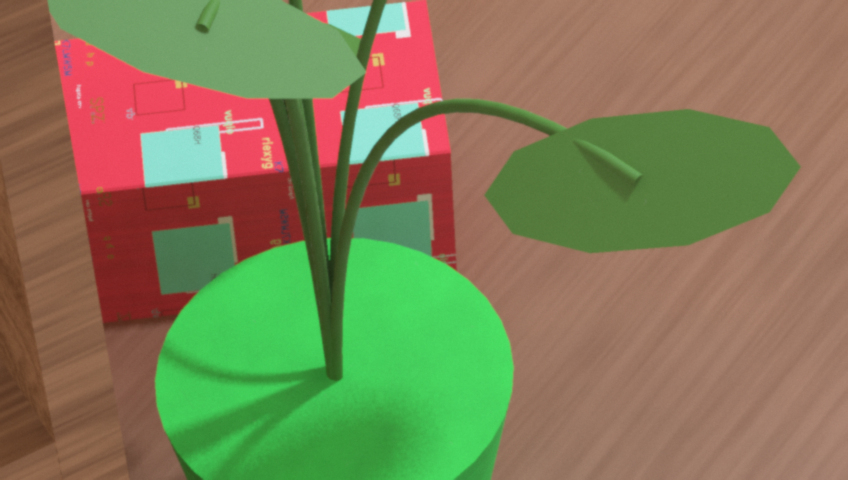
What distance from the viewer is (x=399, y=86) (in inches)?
50.83

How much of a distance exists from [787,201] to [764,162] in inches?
16.40

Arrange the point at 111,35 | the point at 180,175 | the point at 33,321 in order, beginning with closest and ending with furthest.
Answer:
the point at 33,321, the point at 111,35, the point at 180,175

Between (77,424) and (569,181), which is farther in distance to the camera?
(569,181)

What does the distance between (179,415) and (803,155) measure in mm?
314

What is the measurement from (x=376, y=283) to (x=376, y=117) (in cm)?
10.8

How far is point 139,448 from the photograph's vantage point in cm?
128.2

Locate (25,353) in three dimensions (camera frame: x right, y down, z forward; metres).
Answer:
(-0.099, 0.028, 0.886)

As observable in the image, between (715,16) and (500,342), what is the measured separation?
0.28 m

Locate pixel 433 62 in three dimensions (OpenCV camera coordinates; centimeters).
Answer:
(0.3, -6.4, 129.8)

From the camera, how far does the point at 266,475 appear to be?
1140 mm

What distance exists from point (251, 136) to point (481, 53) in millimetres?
153

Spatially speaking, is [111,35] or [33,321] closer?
[33,321]

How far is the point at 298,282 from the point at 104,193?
0.351 feet

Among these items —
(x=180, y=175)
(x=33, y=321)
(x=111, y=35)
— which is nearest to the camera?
(x=33, y=321)

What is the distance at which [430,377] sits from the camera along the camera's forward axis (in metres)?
1.16

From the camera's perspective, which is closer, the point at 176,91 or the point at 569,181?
the point at 569,181

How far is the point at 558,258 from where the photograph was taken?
4.369 feet

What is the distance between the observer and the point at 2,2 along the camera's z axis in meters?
0.78

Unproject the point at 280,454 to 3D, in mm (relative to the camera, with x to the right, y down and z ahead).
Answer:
(-46, 69, 1146)

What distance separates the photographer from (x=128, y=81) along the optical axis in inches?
51.11

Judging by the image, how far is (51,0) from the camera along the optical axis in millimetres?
924

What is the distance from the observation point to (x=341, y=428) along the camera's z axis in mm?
1151
